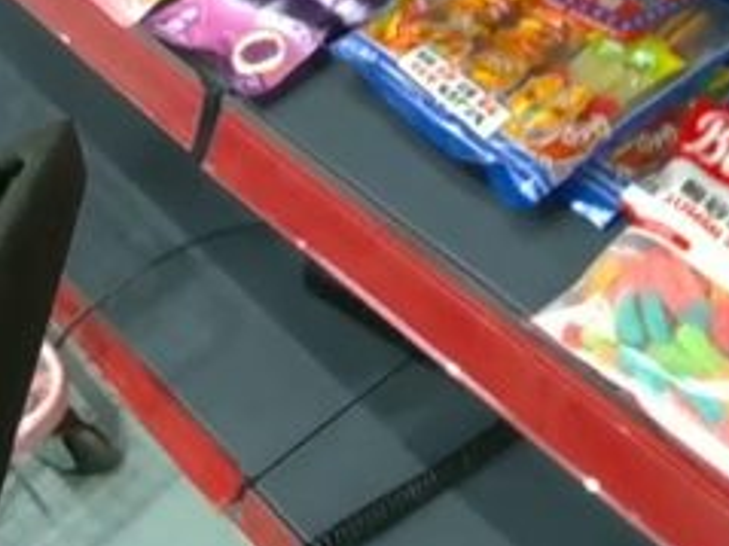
[request] The surface at 175,233 is further than the surface at 620,38 by how much? Give it in millimetres.
[reply] 528 millimeters
[request] The surface at 221,248 is further than the surface at 431,38 by how much? Give it in millimetres.
[reply] 491 millimeters
[request] The surface at 199,218 is further than the surface at 581,120 by how much? Give it in millimetres.
[reply] 572 millimeters
[request] Where along the depth axis is the surface at 111,471, counting from the camera? Give it in millimetres.
[reply] 1004 millimeters
[request] Work out how far the surface at 620,38 is from the surface at 199,218. Give it in millimetres.
[reply] 622 millimeters
